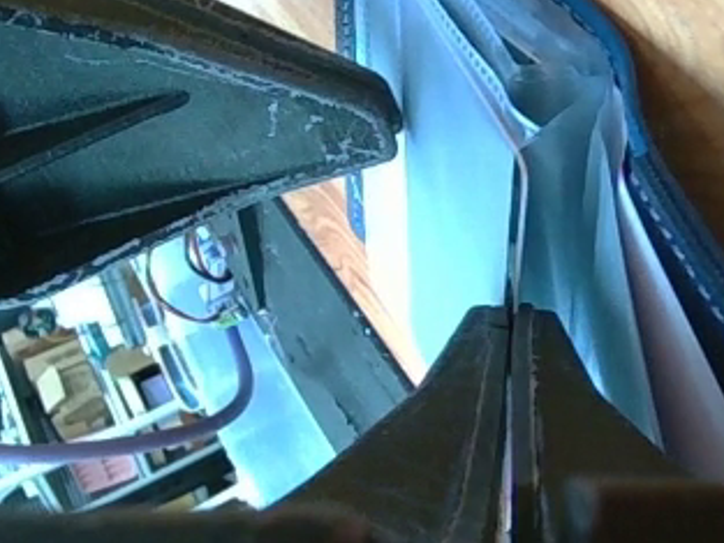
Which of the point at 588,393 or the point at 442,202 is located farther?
the point at 442,202

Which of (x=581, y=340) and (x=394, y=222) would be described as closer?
(x=581, y=340)

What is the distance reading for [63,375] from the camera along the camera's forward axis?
468.4cm

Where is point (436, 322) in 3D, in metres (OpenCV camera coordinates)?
(0.016, 0.011, 0.211)

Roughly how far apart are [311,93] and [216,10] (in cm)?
2.1

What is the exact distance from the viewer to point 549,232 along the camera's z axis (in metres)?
0.141

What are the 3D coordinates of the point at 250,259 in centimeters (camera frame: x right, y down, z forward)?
(-4.3, -0.5, 41.0)

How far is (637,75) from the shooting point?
0.130 metres

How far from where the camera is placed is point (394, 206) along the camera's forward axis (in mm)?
246

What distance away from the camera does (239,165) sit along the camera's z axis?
17.8 cm

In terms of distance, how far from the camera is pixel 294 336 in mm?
407

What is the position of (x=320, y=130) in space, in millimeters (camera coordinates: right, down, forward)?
(-7, -24, 172)

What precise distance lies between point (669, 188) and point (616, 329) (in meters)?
0.023

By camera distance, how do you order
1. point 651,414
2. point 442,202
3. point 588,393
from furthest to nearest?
point 442,202 → point 651,414 → point 588,393

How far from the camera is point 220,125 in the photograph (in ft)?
0.566

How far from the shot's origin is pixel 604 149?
0.129 meters

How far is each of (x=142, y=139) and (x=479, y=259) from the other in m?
0.061

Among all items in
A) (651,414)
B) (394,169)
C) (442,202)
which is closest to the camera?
(651,414)

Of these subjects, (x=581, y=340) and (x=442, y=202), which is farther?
(x=442, y=202)

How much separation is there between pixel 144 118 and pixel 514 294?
2.70 inches

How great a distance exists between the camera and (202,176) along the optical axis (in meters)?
0.180

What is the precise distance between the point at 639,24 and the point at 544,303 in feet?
0.147

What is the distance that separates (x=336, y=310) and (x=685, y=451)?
216 mm
